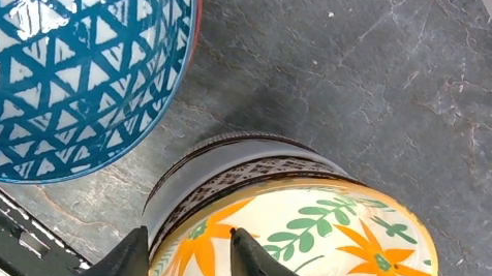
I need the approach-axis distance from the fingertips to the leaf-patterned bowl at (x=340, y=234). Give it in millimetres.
23 millimeters
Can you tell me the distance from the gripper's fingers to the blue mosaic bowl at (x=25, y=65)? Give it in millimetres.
100 millimeters
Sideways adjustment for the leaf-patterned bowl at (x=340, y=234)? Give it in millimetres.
70 millimeters to the right
